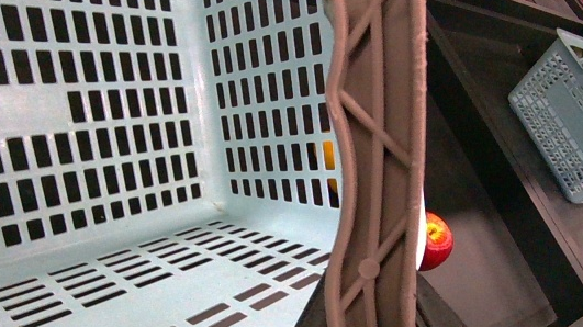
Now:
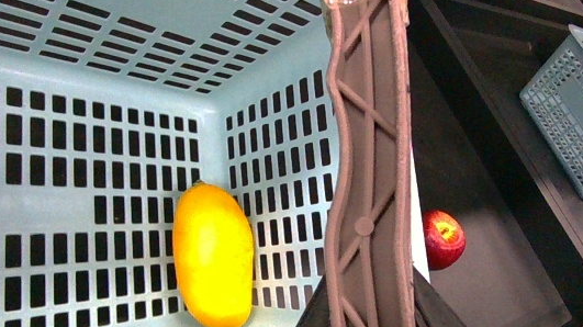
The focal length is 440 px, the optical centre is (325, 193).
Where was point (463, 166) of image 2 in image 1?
[452, 167]
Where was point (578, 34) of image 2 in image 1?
[565, 38]
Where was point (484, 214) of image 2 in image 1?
[472, 215]
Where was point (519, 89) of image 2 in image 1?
[508, 91]
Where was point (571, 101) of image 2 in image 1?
[558, 104]
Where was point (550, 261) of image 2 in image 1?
[536, 262]
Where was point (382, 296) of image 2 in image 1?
moved
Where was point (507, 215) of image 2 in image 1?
[495, 216]
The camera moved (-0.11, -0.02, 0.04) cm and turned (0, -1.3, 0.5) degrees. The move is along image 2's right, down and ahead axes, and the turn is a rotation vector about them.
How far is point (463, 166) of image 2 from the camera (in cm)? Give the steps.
In image 1: (452, 167)
Lens distortion: small
Without the rotation = (452, 167) rotated by (0, 1.3, -0.5) degrees = (463, 166)
Shift in x = 463 − 463 = 0 px, too small to triangulate
Depth ≈ 79.2 cm
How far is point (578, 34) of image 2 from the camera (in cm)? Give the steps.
In image 1: (565, 38)
Lens distortion: small
Without the rotation = (565, 38) rotated by (0, 1.3, -0.5) degrees = (577, 34)
Shift in x = 577 − 578 = -1 px, too small to triangulate
Depth ≈ 94.5 cm
